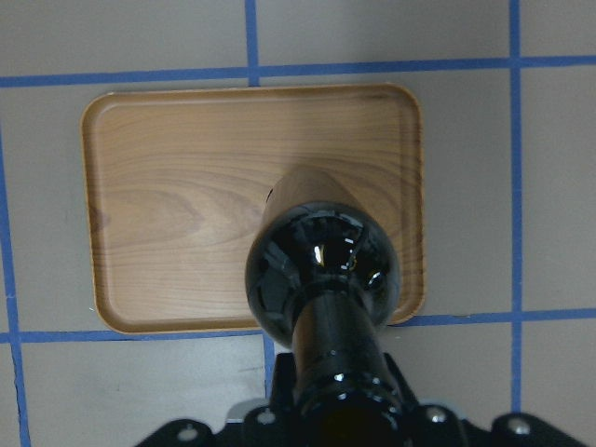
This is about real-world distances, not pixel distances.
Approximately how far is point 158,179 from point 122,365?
186 mm

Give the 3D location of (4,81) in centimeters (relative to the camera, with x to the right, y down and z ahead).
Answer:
(-27.6, -13.1, 39.6)

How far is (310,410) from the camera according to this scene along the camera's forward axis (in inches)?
4.48

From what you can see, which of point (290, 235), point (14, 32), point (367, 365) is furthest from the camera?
point (14, 32)

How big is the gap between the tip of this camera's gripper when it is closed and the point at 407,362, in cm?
29.1

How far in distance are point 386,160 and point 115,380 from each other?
0.338m

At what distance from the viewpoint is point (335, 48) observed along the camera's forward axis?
15.67 inches

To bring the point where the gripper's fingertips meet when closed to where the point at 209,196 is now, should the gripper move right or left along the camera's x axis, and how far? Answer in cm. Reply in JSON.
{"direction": "left", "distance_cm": 9.9}

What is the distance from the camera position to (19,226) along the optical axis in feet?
1.337

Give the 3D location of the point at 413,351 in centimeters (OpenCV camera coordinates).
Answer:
(11.0, 12.7, 42.3)

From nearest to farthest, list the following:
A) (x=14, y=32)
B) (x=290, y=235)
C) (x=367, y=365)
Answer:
(x=367, y=365) < (x=290, y=235) < (x=14, y=32)

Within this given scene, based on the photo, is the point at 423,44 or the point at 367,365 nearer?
the point at 367,365

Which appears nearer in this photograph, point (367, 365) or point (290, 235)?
point (367, 365)

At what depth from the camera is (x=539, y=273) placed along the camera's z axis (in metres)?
0.418

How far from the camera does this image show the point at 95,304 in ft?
1.334

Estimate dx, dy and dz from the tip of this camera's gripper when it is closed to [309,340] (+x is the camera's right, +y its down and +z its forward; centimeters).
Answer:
(-0.9, -1.9, -1.8)

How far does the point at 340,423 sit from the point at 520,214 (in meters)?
0.366

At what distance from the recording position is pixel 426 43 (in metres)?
0.399

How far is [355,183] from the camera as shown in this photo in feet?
1.336

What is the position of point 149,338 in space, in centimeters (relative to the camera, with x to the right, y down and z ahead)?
(-14.8, 11.3, 41.8)

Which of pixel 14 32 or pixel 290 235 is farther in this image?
pixel 14 32

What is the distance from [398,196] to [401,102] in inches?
3.45

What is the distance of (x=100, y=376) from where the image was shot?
42.1cm

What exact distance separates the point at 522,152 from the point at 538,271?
0.117 meters

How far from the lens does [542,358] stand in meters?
0.426

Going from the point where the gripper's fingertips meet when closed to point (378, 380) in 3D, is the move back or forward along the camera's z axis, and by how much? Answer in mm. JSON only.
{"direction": "back", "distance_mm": 41}

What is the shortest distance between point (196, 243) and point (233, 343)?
104mm
